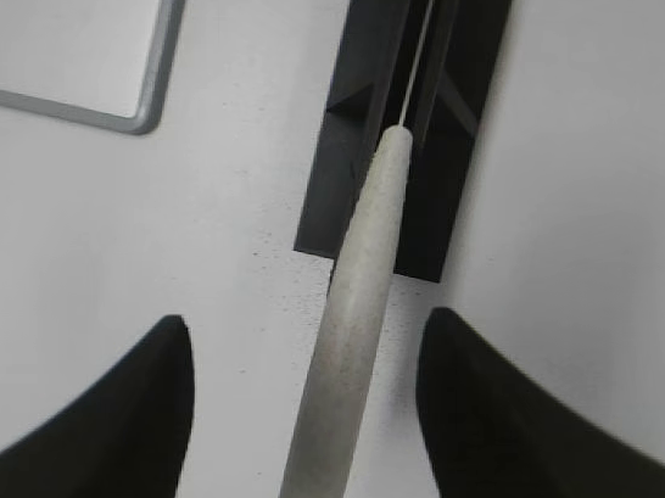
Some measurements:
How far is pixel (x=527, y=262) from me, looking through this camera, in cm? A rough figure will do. 31 centimetres
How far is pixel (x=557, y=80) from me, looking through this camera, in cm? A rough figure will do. 30 centimetres
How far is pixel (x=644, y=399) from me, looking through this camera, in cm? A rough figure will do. 31 centimetres
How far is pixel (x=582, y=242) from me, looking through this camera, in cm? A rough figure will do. 30 centimetres
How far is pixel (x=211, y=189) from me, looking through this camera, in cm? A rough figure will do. 32 centimetres
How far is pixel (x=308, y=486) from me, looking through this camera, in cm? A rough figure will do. 17 centimetres
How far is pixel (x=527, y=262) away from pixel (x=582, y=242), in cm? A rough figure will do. 3 centimetres
